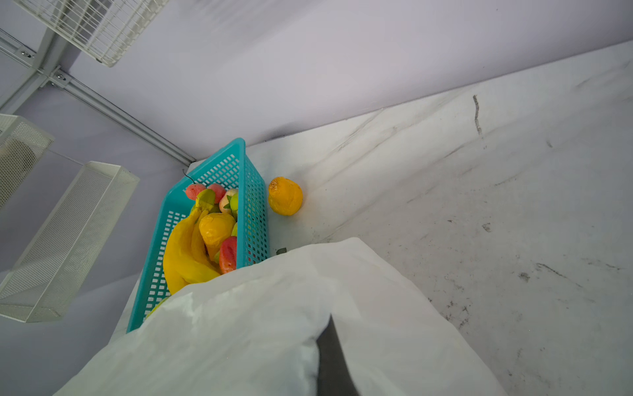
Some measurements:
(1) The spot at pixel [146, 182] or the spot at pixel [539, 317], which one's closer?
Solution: spot at pixel [539, 317]
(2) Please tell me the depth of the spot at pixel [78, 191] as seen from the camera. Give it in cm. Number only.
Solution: 56.1
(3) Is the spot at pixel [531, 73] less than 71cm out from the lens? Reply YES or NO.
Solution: YES
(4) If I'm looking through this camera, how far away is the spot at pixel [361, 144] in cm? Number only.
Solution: 41.5
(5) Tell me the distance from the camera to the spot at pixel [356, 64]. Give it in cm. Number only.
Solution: 38.6
